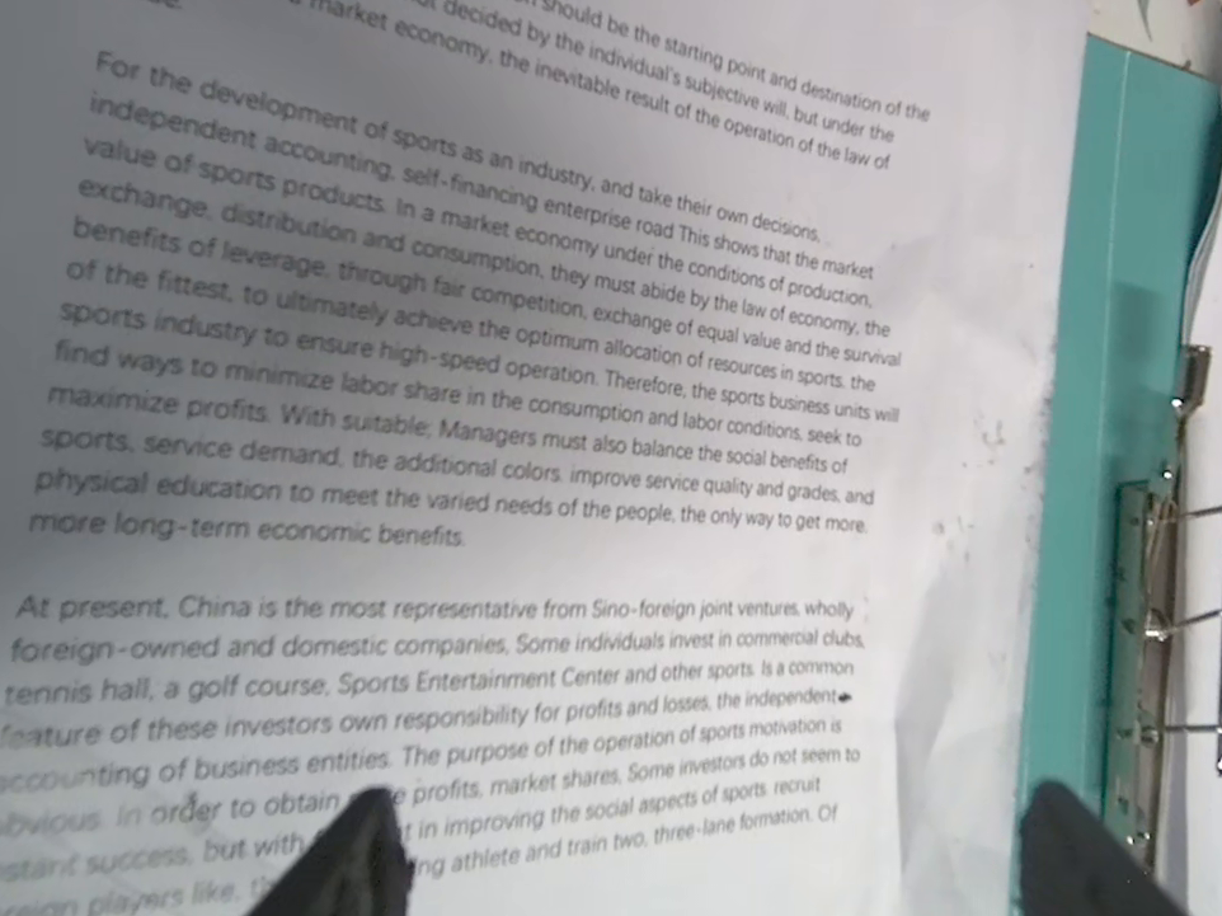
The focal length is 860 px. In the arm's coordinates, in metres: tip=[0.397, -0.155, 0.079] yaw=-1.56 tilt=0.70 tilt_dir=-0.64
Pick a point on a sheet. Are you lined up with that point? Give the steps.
Sheet: pixel (390, 358)
Where the gripper would land if it went straight down: (537, 683)
Offset right in the picture ≈ -0.025 m
Offset up in the picture ≈ 0.052 m
Picture right, in the arm's axes = (cos(yaw), sin(yaw)) = (cos(-1.56), sin(-1.56)) = (0.011, -1.000)
Picture up, in the arm's axes = (-sin(yaw), cos(yaw)) = (1.000, 0.011)
Move = offset right × picture right + offset up × picture up = -0.025 × (0.011, -1.000) + 0.052 × (1.000, 0.011) = (0.052, 0.026) m
New position = tip + move = (0.397, -0.155) + (0.052, 0.026) = (0.449, -0.129) m
Length of the move = √(0.052² + 0.026²) = 0.058 m
Lined up (within 0.02 m)? 0.058 ≥ 0.02, so no
